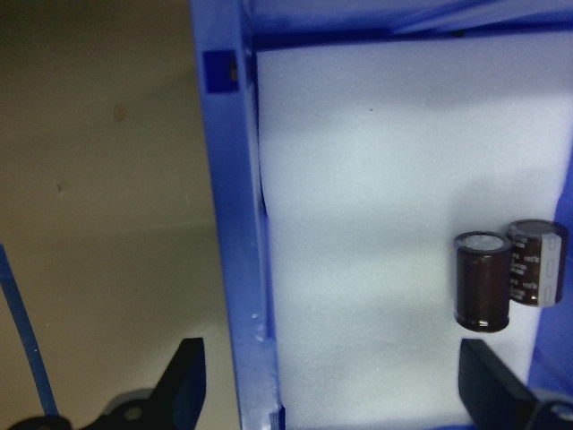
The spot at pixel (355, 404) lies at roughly 30 centimetres from the camera.
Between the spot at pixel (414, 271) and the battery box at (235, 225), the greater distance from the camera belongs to the spot at pixel (414, 271).
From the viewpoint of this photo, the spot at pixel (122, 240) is 25 centimetres away.
